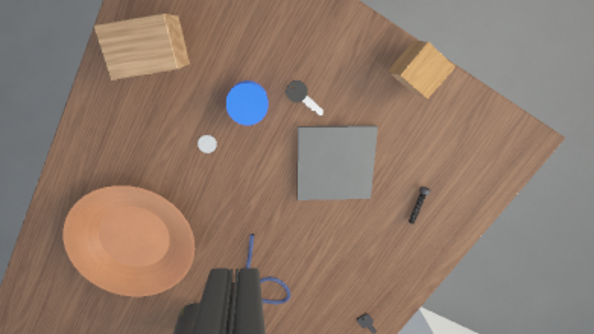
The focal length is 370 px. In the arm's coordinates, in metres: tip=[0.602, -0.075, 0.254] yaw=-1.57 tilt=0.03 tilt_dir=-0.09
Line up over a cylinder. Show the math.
Cylinder: pixel (247, 102)
Going straight down, the gripper lands at: (252, 117)
Offset right in the image ≈ -0.006 m
Offset up in the image ≈ 0.015 m
Image right, in the arm's axes = (cos(yaw), sin(yaw)) = (cos(-1.57), sin(-1.57)) = (0.001, -1.000)
Image up, in the arm's axes = (-sin(yaw), cos(yaw)) = (1.000, 0.001)
Move = offset right * image right + offset up * image up = -0.006 * (0.001, -1.000) + 0.015 * (1.000, 0.001) = (0.015, 0.006) m
New position = tip + move = (0.602, -0.075) + (0.015, 0.006) = (0.617, -0.069) m
Distance to move = sqrt(0.015^2 + 0.006^2) = 0.016 m
Lined up already (within 0.02 m)? 0.016 < 0.02, so yes
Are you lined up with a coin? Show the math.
Coin: pixel (207, 143)
Going straight down, the gripper lands at: (252, 117)
Offset right in the image ≈ -0.051 m
Offset up in the image ≈ -0.034 m
Image right, in the arm's axes = (cos(yaw), sin(yaw)) = (cos(-1.57), sin(-1.57)) = (0.001, -1.000)
Image up, in the arm's axes = (-sin(yaw), cos(yaw)) = (1.000, 0.001)
Move = offset right * image right + offset up * image up = -0.051 * (0.001, -1.000) + (-0.034) * (1.000, 0.001) = (-0.034, 0.051) m
New position = tip + move = (0.602, -0.075) + (-0.034, 0.051) = (0.568, -0.024) m
Distance to move = sqrt((-0.034)^2 + 0.051^2) = 0.061 m
Lined up (within 0.02 m)? 0.061 >= 0.02, so no
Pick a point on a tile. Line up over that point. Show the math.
Tile: pixel (336, 161)
Going straight down, the gripper lands at: (252, 117)
Offset right in the image ≈ 0.094 m
Offset up in the image ≈ -0.054 m
Image right, in the arm's axes = (cos(yaw), sin(yaw)) = (cos(-1.57), sin(-1.57)) = (0.001, -1.000)
Image up, in the arm's axes = (-sin(yaw), cos(yaw)) = (1.000, 0.001)
Move = offset right * image right + offset up * image up = 0.094 * (0.001, -1.000) + (-0.054) * (1.000, 0.001) = (-0.054, -0.094) m
New position = tip + move = (0.602, -0.075) + (-0.054, -0.094) = (0.548, -0.169) m
Distance to move = sqrt((-0.054)^2 + (-0.094)^2) = 0.108 m
Lined up already (within 0.02 m)? 0.108 >= 0.02, so no
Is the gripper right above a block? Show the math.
Block: pixel (141, 45)
Going straight down, the gripper lands at: (252, 117)
Offset right in the image ≈ -0.093 m
Offset up in the image ≈ 0.070 m
Image right, in the arm's axes = (cos(yaw), sin(yaw)) = (cos(-1.57), sin(-1.57)) = (0.001, -1.000)
Image up, in the arm's axes = (-sin(yaw), cos(yaw)) = (1.000, 0.001)
Move = offset right * image right + offset up * image up = -0.093 * (0.001, -1.000) + 0.070 * (1.000, 0.001) = (0.070, 0.093) m
New position = tip + move = (0.602, -0.075) + (0.070, 0.093) = (0.672, 0.018) m
Distance to move = sqrt(0.070^2 + 0.093^2) = 0.116 m
Lined up (within 0.02 m)? 0.116 >= 0.02, so no
